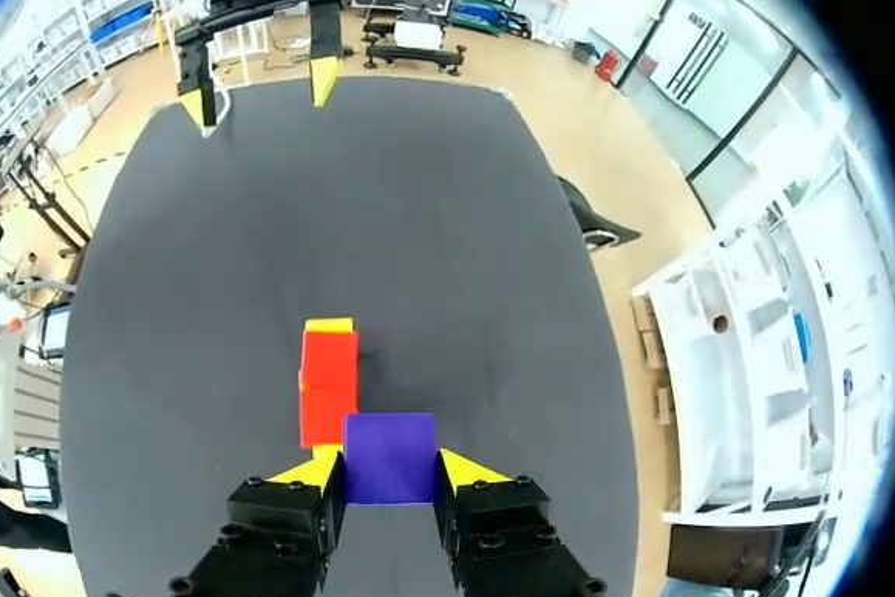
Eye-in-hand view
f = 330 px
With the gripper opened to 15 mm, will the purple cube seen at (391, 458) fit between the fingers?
No.
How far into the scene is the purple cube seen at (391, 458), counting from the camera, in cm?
11.8 cm.
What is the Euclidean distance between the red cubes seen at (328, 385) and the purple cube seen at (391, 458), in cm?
5.7 cm.
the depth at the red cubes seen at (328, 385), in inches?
6.3 in.
